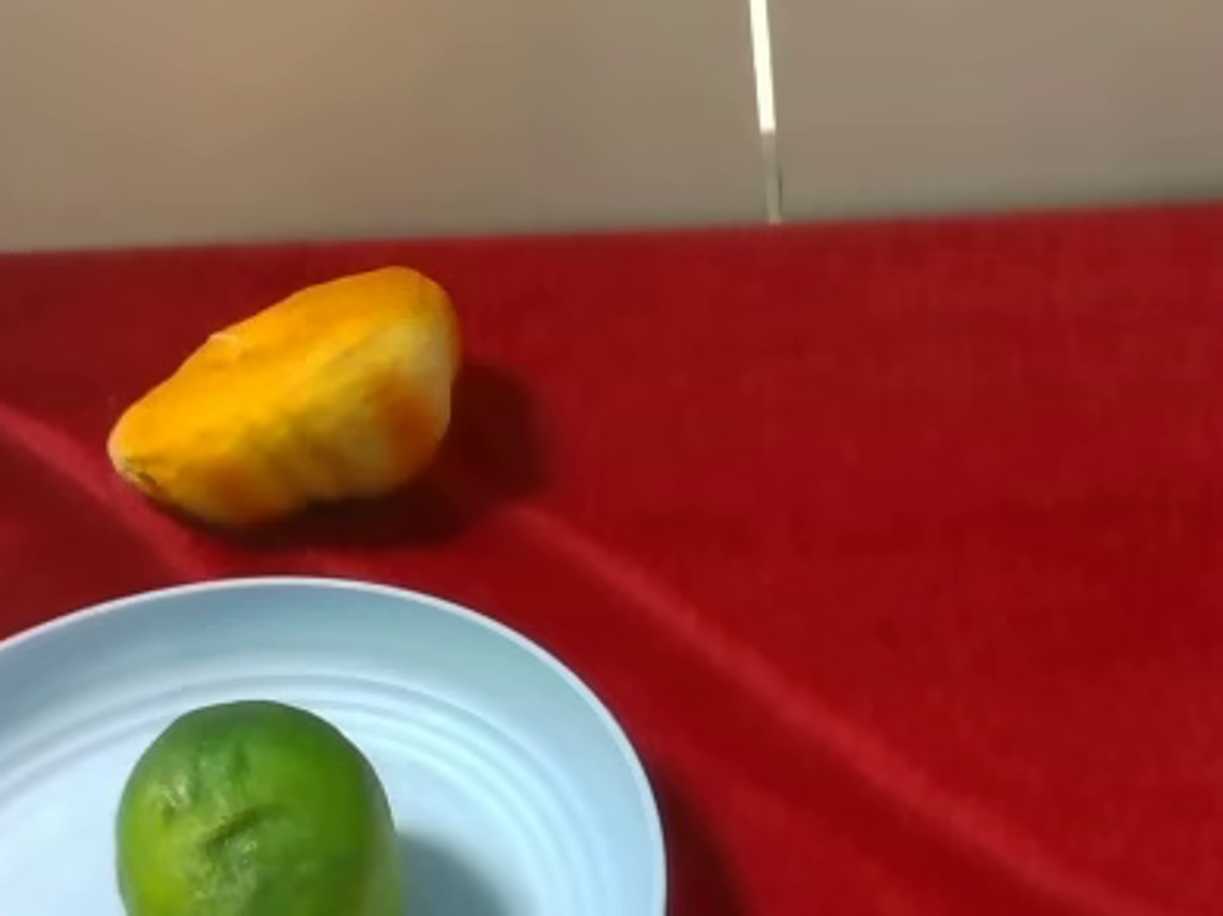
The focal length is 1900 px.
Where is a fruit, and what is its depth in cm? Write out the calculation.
Position in the image: (261, 873)
Edge pixels: (124, 897), (394, 843)
Span in pixels = √((394 - 124)² + (897 - 843)²) = 275 px
True span ≈ 5.7 cm
Depth = focal length · true span / span in pixels = 1900 · 5.7 / 275 = 39.4 cm
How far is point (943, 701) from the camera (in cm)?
51.0
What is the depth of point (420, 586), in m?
0.55
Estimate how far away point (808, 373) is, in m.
0.61
